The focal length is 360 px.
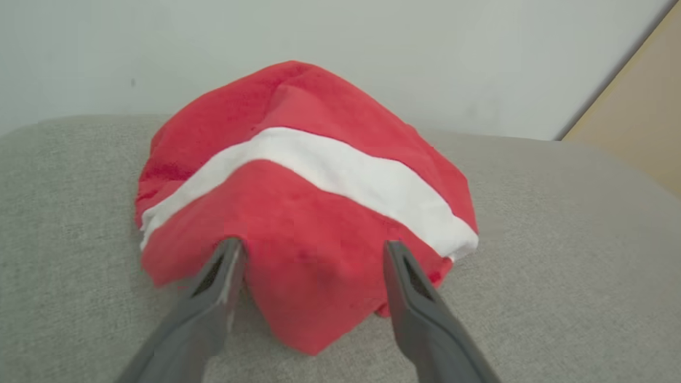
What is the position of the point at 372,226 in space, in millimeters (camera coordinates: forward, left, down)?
(137, -12, 13)

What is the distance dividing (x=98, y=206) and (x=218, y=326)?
14.3 cm

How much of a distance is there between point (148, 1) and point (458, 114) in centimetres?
62.0

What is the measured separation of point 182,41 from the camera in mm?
471

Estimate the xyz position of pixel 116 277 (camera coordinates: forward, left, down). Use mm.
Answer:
(151, 102, 39)

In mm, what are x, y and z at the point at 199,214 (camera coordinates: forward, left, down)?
(121, 49, 8)

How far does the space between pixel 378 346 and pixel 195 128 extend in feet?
0.436

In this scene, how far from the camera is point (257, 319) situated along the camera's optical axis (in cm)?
15.0

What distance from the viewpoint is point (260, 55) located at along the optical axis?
1.751 feet

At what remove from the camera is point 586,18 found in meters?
0.776

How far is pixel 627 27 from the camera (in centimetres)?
85.5

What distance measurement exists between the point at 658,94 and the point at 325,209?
0.958m

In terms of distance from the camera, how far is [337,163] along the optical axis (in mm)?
140

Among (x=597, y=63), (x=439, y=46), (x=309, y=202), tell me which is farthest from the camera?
(x=597, y=63)

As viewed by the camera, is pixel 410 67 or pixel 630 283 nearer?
pixel 630 283

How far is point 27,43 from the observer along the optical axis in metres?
0.390

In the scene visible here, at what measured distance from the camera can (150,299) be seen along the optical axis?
14.7 centimetres

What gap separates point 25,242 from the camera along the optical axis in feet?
0.523

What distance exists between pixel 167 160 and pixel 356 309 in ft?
0.364

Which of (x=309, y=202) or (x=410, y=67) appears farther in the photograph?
(x=410, y=67)

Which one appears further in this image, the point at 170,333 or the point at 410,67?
the point at 410,67

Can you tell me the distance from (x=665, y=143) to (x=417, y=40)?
1.963ft

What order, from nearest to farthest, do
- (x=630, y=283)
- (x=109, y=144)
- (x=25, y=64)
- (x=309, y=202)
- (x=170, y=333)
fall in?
(x=170, y=333)
(x=309, y=202)
(x=109, y=144)
(x=630, y=283)
(x=25, y=64)
